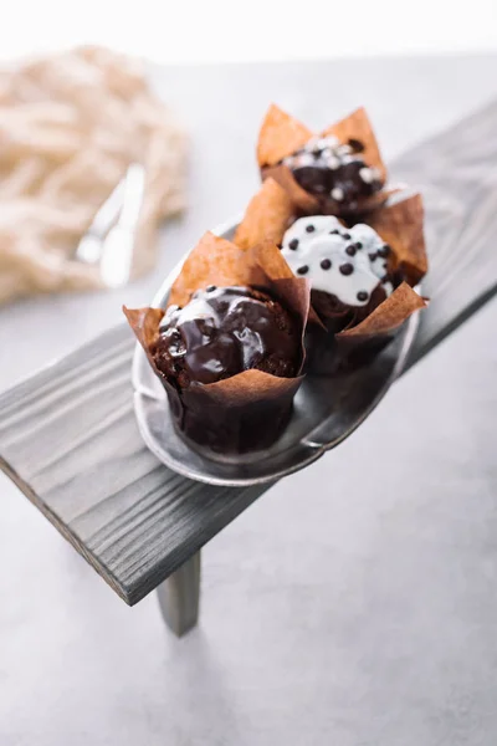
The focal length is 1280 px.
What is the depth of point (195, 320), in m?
0.612
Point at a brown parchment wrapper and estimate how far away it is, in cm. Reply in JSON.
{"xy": [241, 393], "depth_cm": 60.0}
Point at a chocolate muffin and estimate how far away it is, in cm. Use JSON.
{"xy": [226, 337], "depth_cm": 60.8}
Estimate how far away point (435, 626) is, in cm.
79.5
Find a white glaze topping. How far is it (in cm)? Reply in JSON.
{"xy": [337, 257], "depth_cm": 66.2}
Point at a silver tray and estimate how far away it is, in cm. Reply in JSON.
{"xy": [303, 429], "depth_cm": 65.6}
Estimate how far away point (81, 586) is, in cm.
81.0
